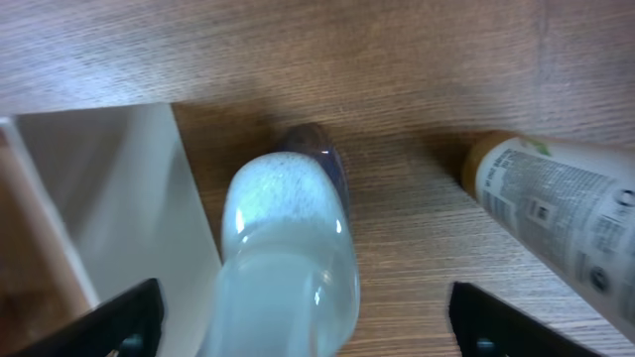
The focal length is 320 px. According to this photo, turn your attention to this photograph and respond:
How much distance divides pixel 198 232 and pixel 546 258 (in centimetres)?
18.6

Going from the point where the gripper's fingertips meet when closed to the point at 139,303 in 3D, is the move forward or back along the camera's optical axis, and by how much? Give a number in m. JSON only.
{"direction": "back", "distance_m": 0.017}

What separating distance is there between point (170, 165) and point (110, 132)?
0.155ft

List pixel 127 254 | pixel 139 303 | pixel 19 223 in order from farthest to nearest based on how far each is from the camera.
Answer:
1. pixel 19 223
2. pixel 127 254
3. pixel 139 303

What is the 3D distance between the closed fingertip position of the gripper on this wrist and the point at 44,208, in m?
0.099

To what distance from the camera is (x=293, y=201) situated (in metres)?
0.102

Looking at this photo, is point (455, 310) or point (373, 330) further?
point (373, 330)

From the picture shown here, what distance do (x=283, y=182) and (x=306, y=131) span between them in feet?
0.303

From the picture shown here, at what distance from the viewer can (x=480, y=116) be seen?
0.192 meters

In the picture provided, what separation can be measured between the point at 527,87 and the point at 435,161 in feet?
0.217

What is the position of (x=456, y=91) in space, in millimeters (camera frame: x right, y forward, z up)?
(84, 189, 50)

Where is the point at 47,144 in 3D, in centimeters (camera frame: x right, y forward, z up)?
(-9.6, 11.5, 1.2)

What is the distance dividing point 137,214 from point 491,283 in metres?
0.224

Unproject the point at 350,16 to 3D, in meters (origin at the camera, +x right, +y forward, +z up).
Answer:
(0.021, 0.182, 0.092)

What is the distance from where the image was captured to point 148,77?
0.199 m

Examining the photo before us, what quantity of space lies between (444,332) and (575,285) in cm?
14.6

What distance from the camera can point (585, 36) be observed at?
17.7 centimetres

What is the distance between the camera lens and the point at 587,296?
0.104 metres

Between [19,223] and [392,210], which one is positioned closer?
[392,210]

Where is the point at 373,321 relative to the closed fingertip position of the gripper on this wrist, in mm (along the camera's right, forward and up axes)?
(43, 140, -71)

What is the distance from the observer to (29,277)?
24.6cm

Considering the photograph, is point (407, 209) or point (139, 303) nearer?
point (139, 303)

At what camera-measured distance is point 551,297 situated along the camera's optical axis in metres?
0.220

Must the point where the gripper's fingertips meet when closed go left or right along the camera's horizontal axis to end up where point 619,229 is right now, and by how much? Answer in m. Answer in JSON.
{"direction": "right", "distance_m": 0.087}

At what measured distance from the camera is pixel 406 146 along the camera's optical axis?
0.200m

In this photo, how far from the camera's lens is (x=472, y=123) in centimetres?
19.3

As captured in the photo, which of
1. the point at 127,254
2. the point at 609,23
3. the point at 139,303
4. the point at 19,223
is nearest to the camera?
the point at 139,303
